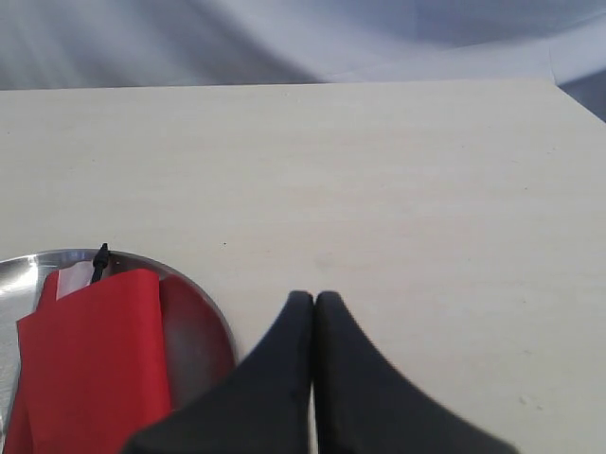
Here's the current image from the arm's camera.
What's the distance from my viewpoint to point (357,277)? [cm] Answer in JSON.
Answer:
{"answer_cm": 35.4}
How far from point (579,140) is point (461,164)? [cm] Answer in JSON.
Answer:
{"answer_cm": 14.7}
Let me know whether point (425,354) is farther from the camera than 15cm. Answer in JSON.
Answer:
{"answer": true}
